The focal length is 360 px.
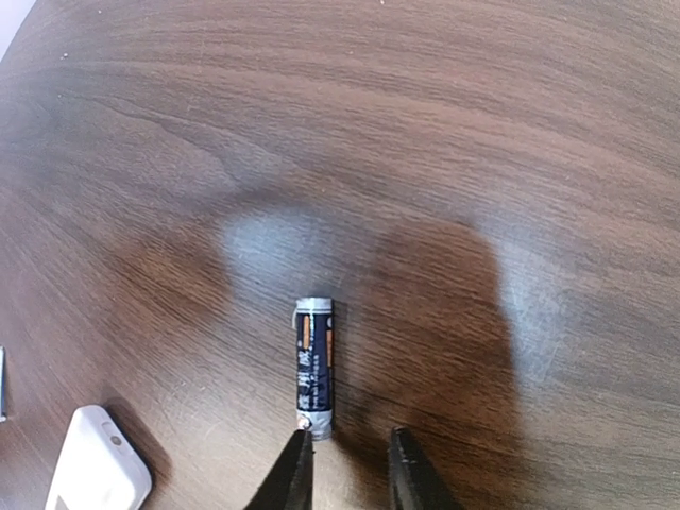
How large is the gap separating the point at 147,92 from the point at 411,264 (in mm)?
156

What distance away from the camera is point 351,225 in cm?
10.9

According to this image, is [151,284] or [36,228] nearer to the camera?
[151,284]

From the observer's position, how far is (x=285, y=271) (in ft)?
0.371

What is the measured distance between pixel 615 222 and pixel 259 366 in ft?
0.391

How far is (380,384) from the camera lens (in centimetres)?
9.9

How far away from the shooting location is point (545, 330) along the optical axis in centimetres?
8.7

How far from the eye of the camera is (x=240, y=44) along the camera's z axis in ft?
0.451

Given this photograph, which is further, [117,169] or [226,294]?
[117,169]

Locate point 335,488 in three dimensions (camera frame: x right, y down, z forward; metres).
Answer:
(-0.003, 0.074, 0.097)

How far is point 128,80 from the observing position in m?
0.162

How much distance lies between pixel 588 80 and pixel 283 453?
148mm

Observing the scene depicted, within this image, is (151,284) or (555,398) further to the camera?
(151,284)

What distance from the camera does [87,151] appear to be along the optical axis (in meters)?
0.163

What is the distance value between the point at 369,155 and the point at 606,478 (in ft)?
0.415

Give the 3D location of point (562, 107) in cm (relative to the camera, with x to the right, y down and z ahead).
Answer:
(6.9, -4.6, 9.4)

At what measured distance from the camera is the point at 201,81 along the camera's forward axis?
0.461 ft

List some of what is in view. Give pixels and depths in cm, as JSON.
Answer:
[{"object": "dark battery", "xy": [315, 368], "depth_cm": 9.8}]
